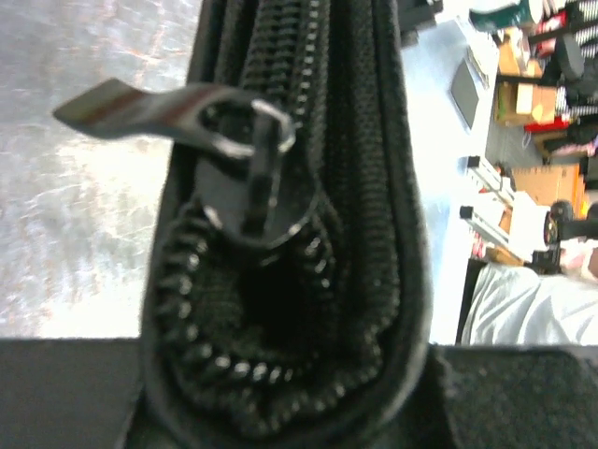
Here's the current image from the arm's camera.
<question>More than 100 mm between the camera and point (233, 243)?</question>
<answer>No.</answer>
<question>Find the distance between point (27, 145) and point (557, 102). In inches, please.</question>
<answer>151.6 in.</answer>
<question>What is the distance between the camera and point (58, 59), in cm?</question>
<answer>26.8 cm.</answer>
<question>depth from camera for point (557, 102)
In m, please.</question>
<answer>3.118 m.</answer>
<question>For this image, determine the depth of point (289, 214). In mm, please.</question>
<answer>65 mm.</answer>
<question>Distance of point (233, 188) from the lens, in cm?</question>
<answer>6.4 cm.</answer>
